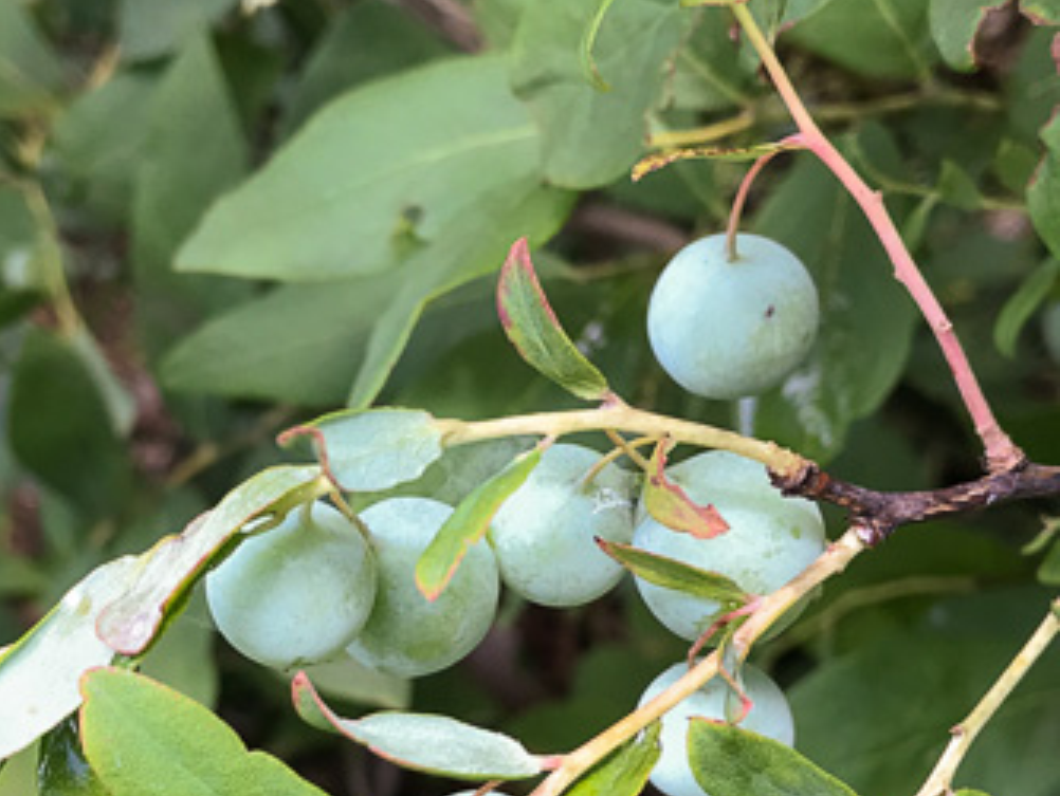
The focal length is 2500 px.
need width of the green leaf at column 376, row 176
15 mm
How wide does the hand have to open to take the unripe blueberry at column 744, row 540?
11 mm
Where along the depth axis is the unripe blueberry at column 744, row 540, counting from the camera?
152 mm
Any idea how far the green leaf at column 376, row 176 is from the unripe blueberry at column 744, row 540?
79 mm
